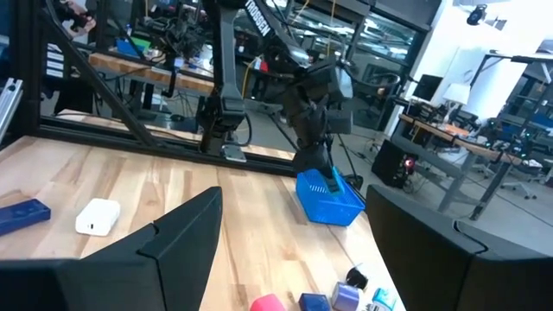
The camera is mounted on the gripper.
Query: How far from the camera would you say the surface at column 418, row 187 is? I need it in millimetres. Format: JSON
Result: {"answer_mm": 3568}
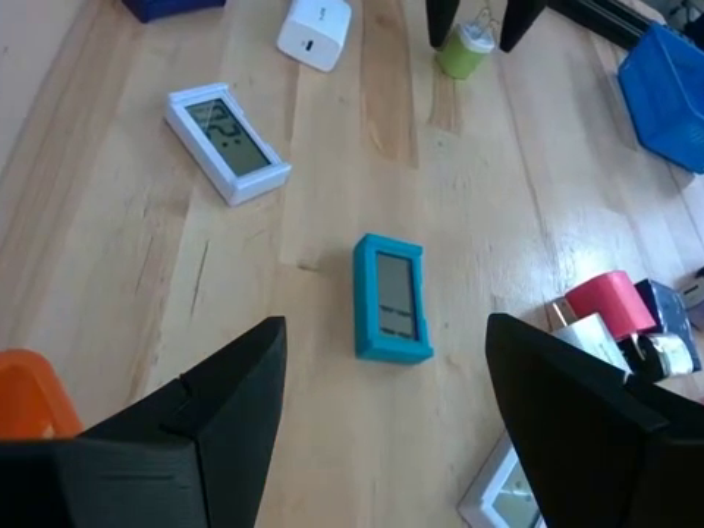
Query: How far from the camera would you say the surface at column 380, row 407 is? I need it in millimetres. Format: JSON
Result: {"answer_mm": 228}
